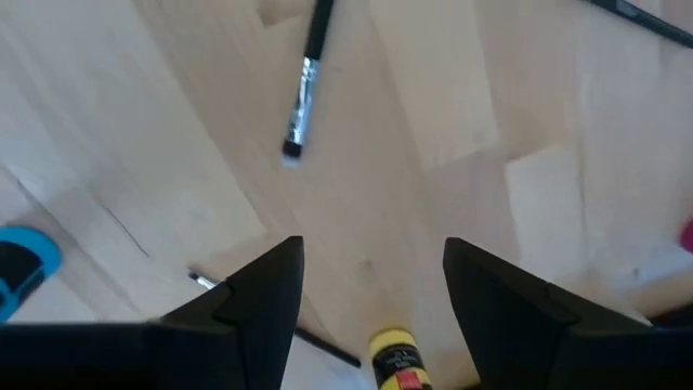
Operator: You're trying to reach the yellow pot at (395, 361). Move left or right?
Robot: right
Operator: Does aligning the hand with the brush at (305, 79) involve moving right? True or false?
Robot: false
Operator: How far must the jaws travel forward to reach the level of the yellow pot at (395, 361)? Give it in cm. Roughly is fine. Number only.
Robot: 8
